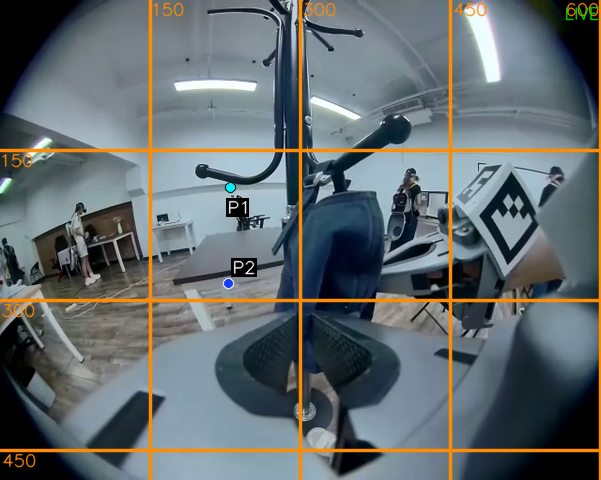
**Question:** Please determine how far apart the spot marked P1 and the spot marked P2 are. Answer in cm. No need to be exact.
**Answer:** 330

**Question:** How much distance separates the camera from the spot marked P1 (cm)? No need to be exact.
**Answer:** 311

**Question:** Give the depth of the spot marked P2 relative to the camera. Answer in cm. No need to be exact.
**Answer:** 52

